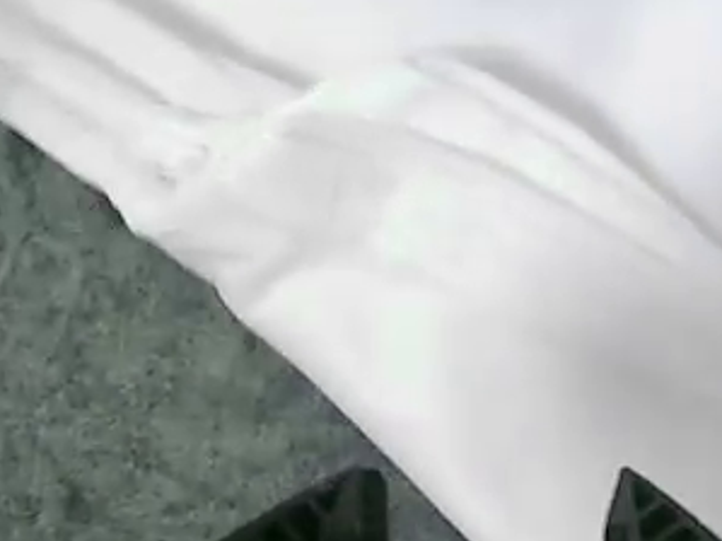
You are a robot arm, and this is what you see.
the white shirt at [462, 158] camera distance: 0.198m
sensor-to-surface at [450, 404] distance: 0.207m
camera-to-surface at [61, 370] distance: 0.207m
